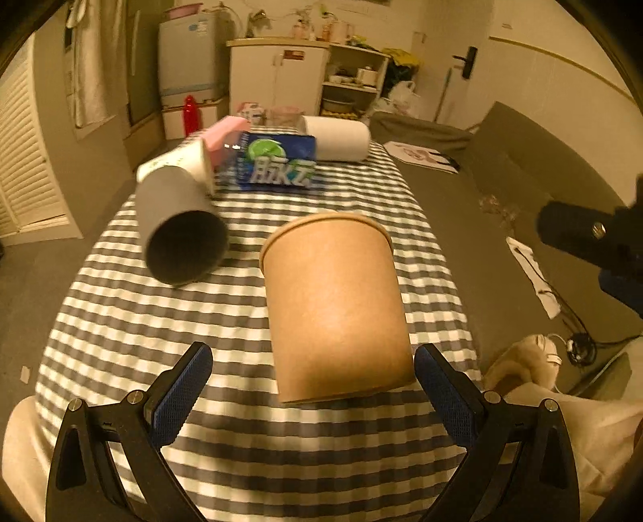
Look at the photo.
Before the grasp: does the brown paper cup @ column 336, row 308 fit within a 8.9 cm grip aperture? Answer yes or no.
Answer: yes
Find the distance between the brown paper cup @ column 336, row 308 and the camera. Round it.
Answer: The brown paper cup @ column 336, row 308 lies at roughly 11 cm from the camera.
